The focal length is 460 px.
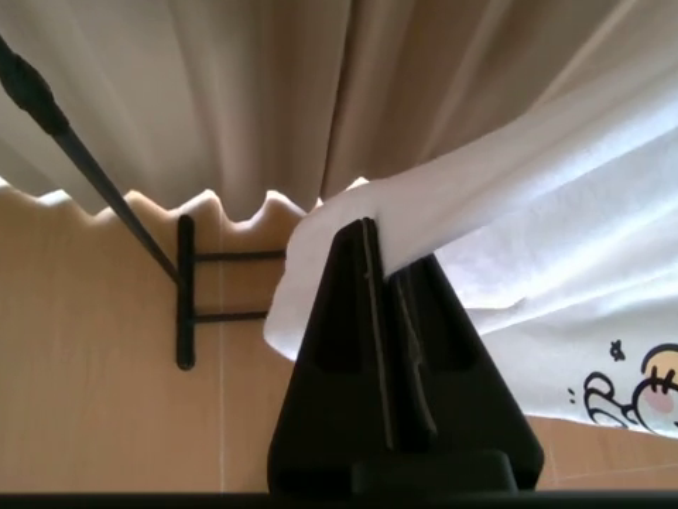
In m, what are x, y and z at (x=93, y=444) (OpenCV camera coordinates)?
(-0.584, 0.453, 1.086)

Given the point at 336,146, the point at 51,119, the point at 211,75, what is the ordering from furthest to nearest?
the point at 336,146 → the point at 211,75 → the point at 51,119

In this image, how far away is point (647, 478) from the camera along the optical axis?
117.2 cm

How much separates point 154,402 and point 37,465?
0.934 feet

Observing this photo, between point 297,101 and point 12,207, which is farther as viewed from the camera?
point 12,207

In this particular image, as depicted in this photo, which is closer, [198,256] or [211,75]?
[211,75]

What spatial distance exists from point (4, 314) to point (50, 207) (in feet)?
0.995

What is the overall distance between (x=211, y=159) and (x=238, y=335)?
457 mm

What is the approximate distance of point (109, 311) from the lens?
118.6 cm

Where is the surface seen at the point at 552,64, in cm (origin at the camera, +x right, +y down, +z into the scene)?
(36.2, -32.2, 77.1)

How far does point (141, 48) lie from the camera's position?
0.699 m

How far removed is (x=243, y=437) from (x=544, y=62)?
1.032 meters

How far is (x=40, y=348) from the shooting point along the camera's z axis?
1.144m

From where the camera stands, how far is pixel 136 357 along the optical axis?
115.9 centimetres

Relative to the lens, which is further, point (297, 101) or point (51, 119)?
point (297, 101)

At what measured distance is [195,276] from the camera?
48.37 inches

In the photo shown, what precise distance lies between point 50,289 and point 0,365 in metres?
0.211

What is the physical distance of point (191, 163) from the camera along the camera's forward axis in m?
1.077

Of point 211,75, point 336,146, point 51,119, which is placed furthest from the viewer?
point 336,146

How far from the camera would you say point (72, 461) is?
3.508ft

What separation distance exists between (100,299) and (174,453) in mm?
437

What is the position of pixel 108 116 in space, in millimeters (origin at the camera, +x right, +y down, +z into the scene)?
(-435, -260, 862)

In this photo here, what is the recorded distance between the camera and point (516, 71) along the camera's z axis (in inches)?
31.74
